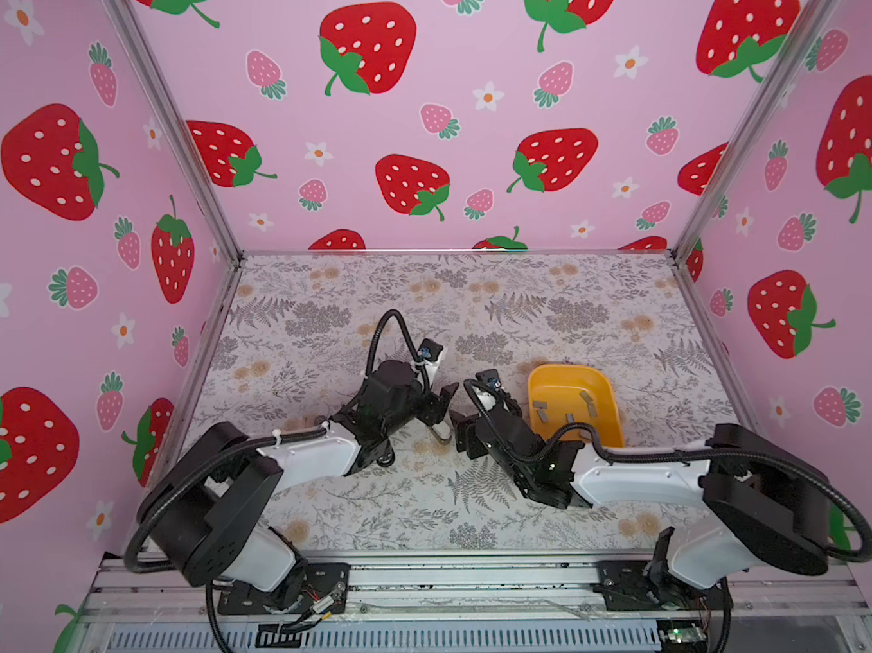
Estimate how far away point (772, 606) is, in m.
0.738
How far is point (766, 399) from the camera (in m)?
0.951
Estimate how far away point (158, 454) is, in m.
0.943
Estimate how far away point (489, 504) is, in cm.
84.4
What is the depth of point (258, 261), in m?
1.222
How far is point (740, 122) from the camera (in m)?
0.991
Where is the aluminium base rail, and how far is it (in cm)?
(539, 604), 74.3 cm
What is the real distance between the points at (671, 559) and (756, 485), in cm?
20.8
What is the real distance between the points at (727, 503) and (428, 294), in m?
0.797
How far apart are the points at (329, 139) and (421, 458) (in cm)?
70.0
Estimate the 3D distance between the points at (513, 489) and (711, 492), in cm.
45.4
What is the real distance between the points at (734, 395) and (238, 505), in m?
1.015
